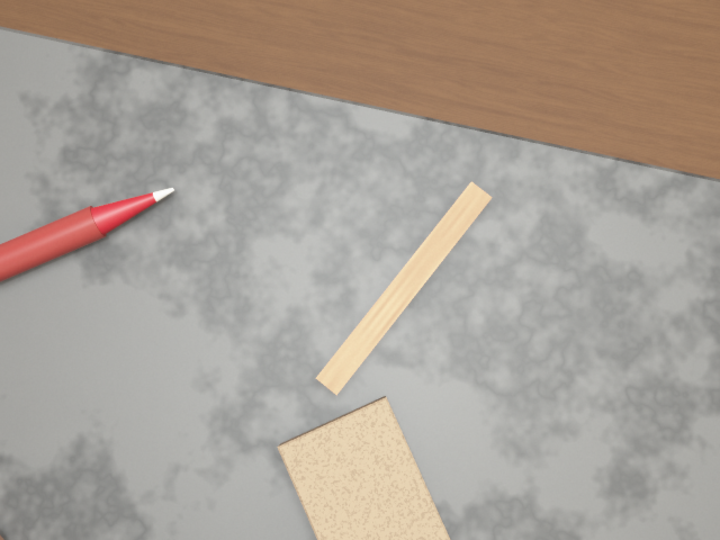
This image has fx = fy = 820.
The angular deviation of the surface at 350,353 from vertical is 90°.
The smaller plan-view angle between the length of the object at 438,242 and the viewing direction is 37°.
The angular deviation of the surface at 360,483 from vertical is 90°.
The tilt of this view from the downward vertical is 7°.
